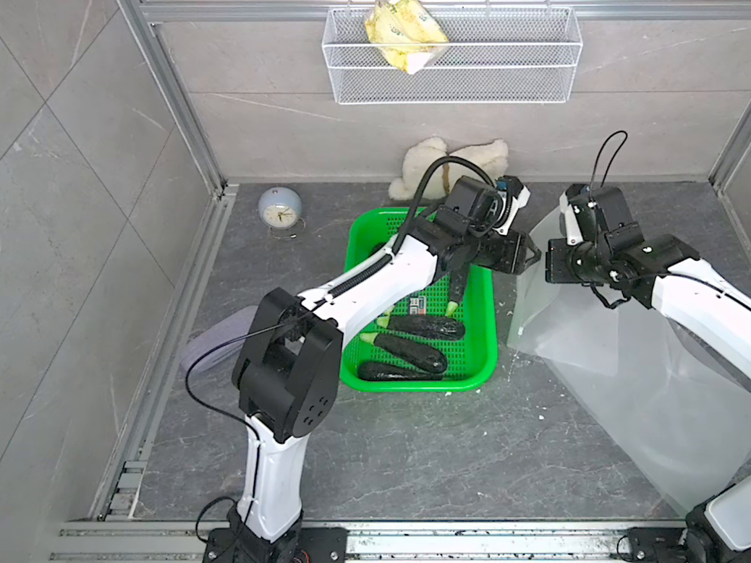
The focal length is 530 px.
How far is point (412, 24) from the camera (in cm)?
89.1
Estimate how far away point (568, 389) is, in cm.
91.1
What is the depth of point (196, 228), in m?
1.21
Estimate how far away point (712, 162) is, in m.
1.25
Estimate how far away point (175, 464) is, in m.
0.84
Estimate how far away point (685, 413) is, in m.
0.89
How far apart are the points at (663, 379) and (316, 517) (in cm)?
60.9
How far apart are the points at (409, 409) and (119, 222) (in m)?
0.60
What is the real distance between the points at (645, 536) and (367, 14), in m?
0.91
